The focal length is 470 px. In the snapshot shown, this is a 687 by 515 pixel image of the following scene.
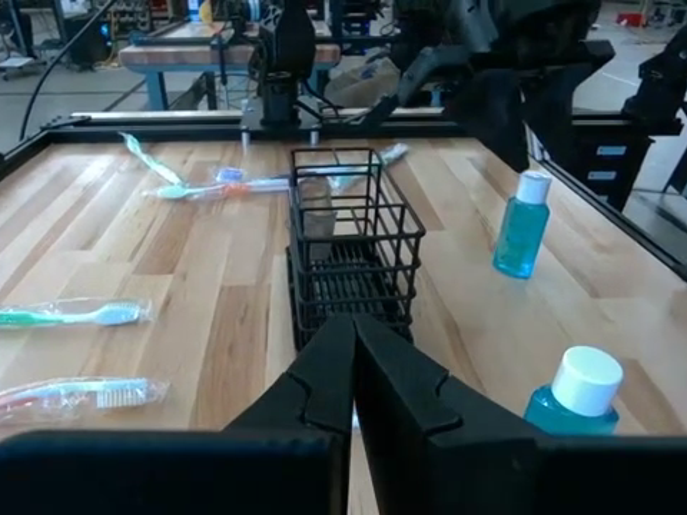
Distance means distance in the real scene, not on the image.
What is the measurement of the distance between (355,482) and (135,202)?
0.424 m

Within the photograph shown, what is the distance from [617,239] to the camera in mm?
480

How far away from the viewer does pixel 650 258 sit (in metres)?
0.449

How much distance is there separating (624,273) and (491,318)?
0.493 feet

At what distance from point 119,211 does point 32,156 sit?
26.7 cm

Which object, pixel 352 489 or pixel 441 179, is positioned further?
pixel 441 179

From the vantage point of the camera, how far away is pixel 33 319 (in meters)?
0.334

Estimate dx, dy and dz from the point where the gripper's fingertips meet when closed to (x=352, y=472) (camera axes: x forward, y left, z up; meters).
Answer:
(0.139, -0.003, -0.096)

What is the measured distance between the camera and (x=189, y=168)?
0.628m

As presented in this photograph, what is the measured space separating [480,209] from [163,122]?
20.92 inches

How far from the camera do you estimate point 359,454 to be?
0.259 meters

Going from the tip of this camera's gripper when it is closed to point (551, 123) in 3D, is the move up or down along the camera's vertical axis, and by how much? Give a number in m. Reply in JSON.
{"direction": "up", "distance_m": 0.128}

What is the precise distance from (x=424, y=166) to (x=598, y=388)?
0.482 meters

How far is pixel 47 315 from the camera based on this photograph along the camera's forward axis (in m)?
0.339

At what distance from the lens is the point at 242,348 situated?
0.328m

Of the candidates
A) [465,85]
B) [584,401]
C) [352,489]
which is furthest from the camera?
[465,85]

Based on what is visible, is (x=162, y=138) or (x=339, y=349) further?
(x=162, y=138)

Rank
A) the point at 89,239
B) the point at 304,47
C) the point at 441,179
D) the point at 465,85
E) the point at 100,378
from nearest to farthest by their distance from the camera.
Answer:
1. the point at 100,378
2. the point at 465,85
3. the point at 89,239
4. the point at 441,179
5. the point at 304,47

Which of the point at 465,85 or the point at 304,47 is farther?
the point at 304,47

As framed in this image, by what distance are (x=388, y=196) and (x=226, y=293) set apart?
249 millimetres

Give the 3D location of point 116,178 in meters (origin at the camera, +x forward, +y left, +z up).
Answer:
(0.593, 0.302, 0.105)

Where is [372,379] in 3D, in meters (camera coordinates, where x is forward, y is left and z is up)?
(0.083, -0.005, -0.022)

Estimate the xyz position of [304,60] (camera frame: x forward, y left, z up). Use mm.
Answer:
(678, 59, 288)

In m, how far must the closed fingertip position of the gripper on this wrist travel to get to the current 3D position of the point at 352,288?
0.264

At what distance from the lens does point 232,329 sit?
344mm

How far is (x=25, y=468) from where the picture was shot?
0.034 metres

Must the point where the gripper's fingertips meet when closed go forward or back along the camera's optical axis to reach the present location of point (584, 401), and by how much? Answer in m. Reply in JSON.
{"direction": "forward", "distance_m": 0.086}
